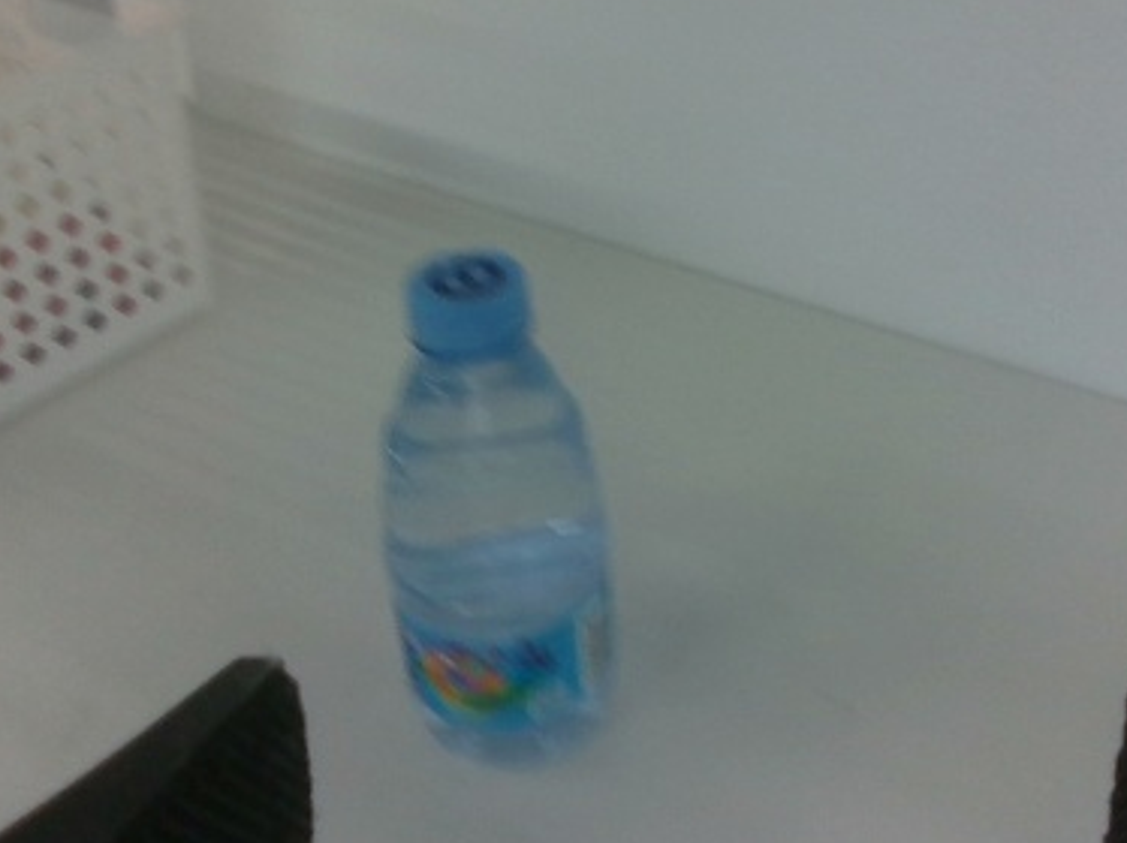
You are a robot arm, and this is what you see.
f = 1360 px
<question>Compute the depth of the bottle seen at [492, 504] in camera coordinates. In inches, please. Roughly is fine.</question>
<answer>The depth is 14 in.</answer>
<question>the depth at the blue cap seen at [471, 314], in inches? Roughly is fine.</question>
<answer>The blue cap seen at [471, 314] sits about 13 in away.</answer>
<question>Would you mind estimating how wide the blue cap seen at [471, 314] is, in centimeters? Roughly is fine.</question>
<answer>Something like 3 cm.</answer>
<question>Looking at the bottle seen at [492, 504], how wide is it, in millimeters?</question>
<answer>The bottle seen at [492, 504]: about 58 mm.</answer>
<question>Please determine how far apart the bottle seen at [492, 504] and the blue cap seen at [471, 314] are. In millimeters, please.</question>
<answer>About 56 mm, straight-line.</answer>
